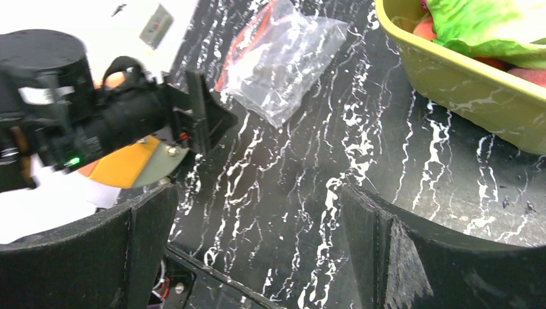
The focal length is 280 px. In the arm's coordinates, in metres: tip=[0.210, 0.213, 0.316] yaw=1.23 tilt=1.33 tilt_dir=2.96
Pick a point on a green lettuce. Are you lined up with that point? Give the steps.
Green lettuce: pixel (484, 28)
Going straight down, the gripper lands at: (379, 242)
Gap right in the picture ≈ 0.151 m
Gap up in the picture ≈ 0.160 m
Picture right, in the arm's axes = (cos(yaw), sin(yaw)) = (cos(1.23), sin(1.23)) = (0.334, 0.942)
Picture up, in the arm's axes = (-sin(yaw), cos(yaw)) = (-0.942, 0.334)
Move = gap right × picture right + gap up × picture up = 0.151 × (0.334, 0.942) + 0.160 × (-0.942, 0.334) = (-0.100, 0.196) m
Target = tip + move = (0.210, 0.213) + (-0.100, 0.196) = (0.110, 0.409) m
Distance to move = √((-0.100)² + 0.196²) = 0.220 m
Lined up (within 0.02 m)? 0.220 ≥ 0.02, so no
